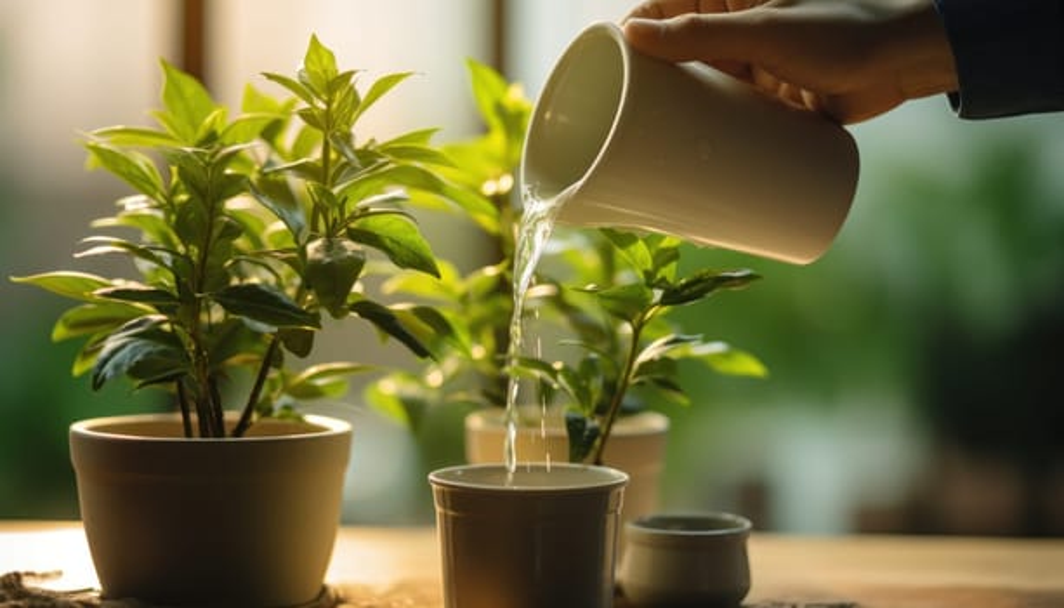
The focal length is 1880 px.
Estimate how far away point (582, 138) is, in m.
0.914
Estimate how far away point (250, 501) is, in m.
0.863
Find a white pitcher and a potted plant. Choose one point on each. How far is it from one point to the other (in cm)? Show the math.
White pitcher: pixel (684, 155), depth ~ 82.6 cm
Potted plant: pixel (559, 315), depth ~ 110.7 cm
Difference across the image ~ 8.8 cm
Depth difference = 110.7 - 82.6 = 28.1 cm
Total distance = sqrt(difference across the image**2 + depth difference**2) = sqrt(8.8**2 + 28.1**2) = 29.4 cm
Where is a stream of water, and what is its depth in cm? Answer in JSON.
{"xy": [521, 284], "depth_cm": 90.2}
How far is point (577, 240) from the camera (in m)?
1.150
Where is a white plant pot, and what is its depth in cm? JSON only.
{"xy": [554, 447], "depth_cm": 100.1}
